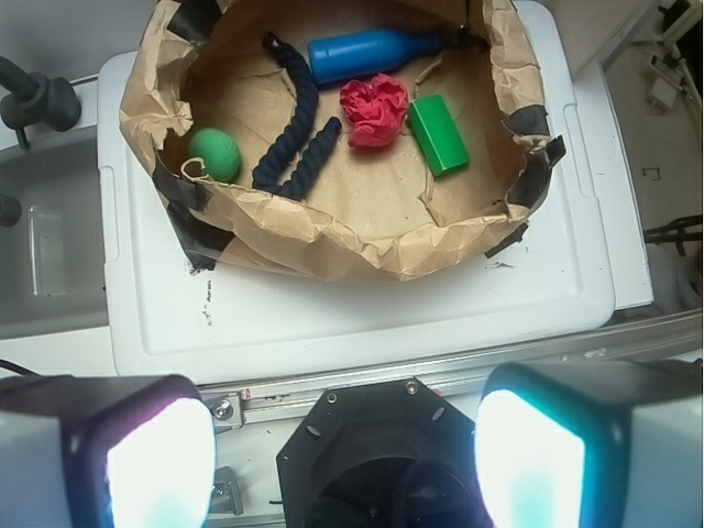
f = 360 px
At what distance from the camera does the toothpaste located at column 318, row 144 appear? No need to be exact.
Not in the image
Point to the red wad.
column 373, row 110
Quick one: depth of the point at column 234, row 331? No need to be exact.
291 millimetres
